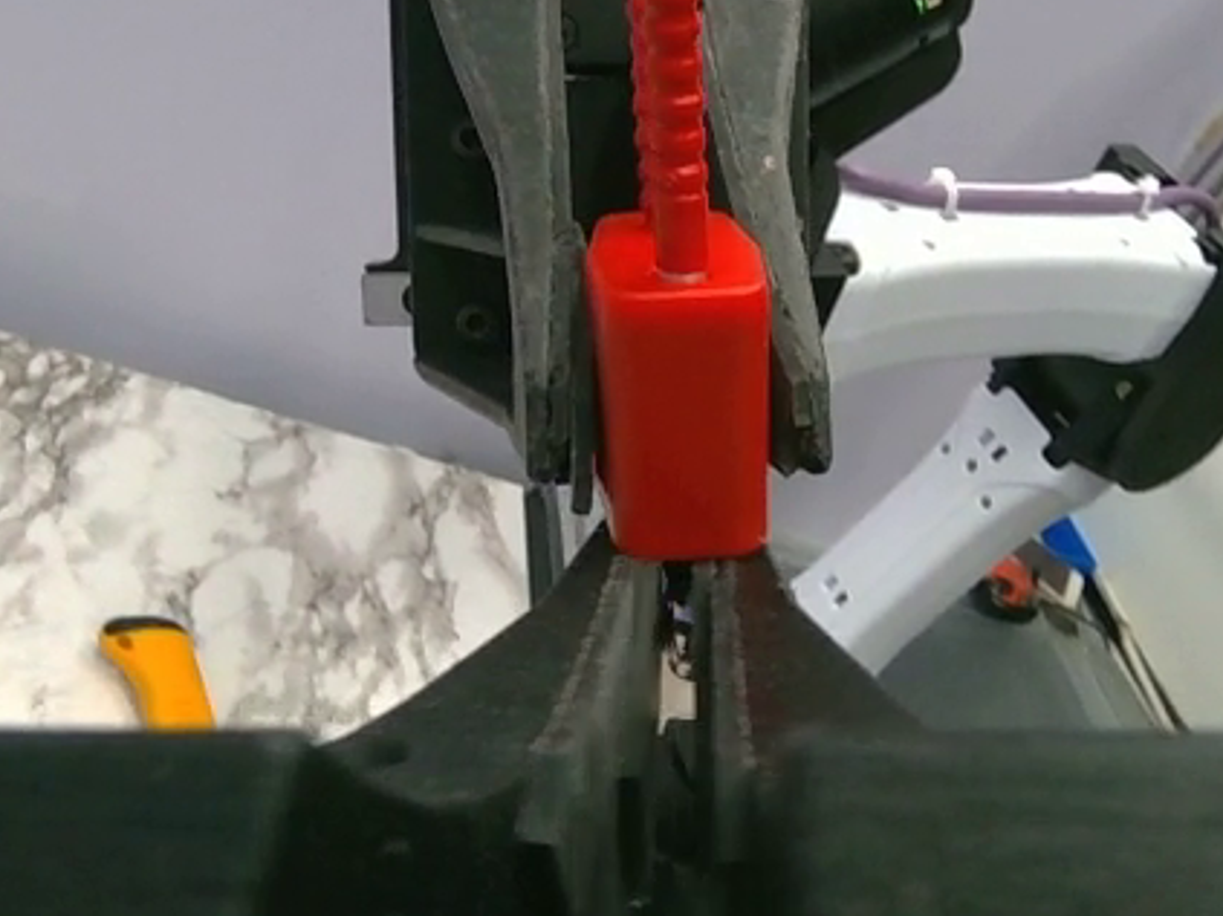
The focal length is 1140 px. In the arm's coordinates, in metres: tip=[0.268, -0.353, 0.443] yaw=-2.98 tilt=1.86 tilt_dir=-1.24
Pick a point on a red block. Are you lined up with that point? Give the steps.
Red block: at (683, 345)
Going straight down, the gripper lands at: (684, 538)
Gap right in the picture ≈ -0.018 m
Gap up in the picture ≈ -0.019 m (as if seen from straight overhead; perspective puts the point's pixel above the landing spot)
Picture right, in the arm's axes = (cos(yaw), sin(yaw)) = (cos(-2.98), sin(-2.98)) = (-0.987, -0.161)
Picture up, in the arm's axes = (-sin(yaw), cos(yaw)) = (0.161, -0.987)
Move = gap right * picture right + gap up * picture up = -0.018 * (-0.987, -0.161) + (-0.019) * (0.161, -0.987) = (0.015, 0.022) m
Target = tip + move = (0.268, -0.353) + (0.015, 0.022) = (0.283, -0.331) m
Distance to move = sqrt(0.015^2 + 0.022^2) = 0.027 m
Lined up (within 0.02 m)? 0.027 >= 0.02, so no
